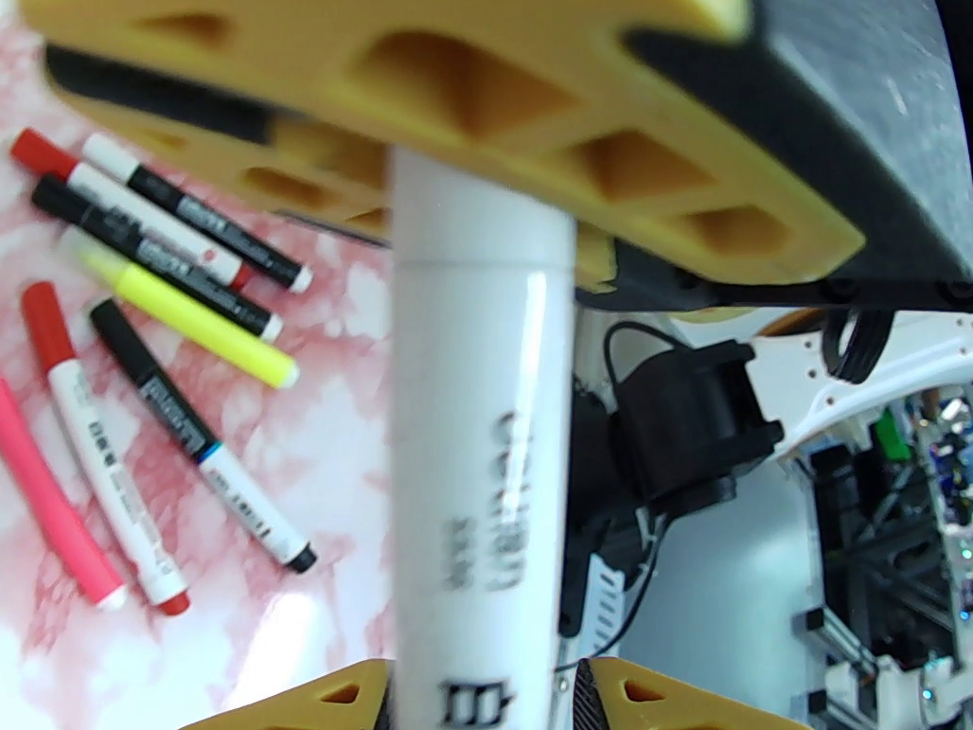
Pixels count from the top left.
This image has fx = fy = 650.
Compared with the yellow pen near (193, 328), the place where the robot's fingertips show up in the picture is lower.
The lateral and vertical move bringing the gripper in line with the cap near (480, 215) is 0.4cm to the right and 7.2cm up.
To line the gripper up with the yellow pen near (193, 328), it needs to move 11.9cm to the left.
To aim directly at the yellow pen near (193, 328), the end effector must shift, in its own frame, down.
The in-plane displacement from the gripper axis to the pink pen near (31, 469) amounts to 15.8cm to the left and 3.4cm down.
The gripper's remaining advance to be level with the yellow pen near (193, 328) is 18.9cm.
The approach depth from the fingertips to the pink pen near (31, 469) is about 9.4cm.
